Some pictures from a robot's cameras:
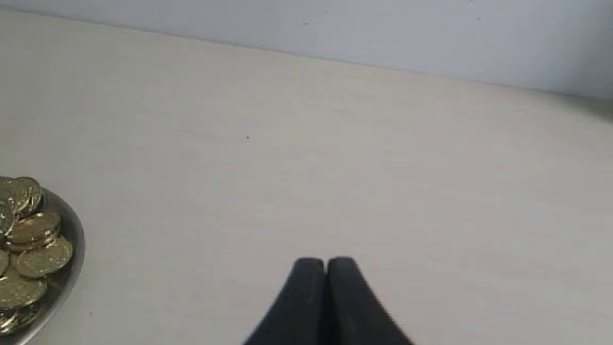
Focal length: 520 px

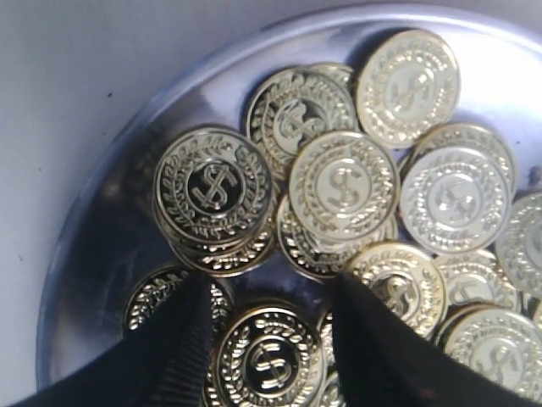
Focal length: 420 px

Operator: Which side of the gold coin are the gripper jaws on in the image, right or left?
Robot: left
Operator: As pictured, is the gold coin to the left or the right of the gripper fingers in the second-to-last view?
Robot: left
